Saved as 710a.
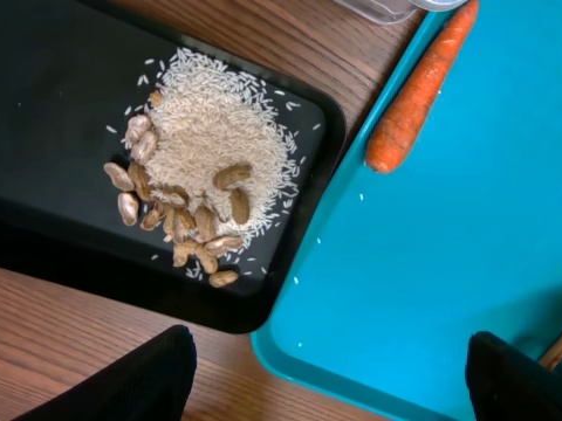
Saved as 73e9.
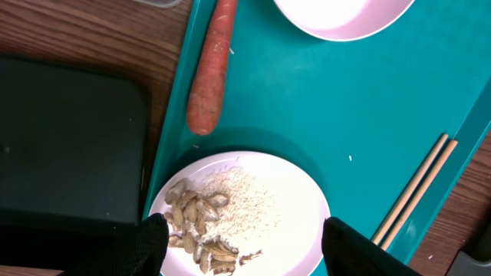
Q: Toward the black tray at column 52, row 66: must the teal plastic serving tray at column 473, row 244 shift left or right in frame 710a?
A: Left
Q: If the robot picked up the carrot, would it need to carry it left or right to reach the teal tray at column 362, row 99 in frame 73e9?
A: Right
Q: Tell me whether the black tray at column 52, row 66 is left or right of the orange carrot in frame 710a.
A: Left
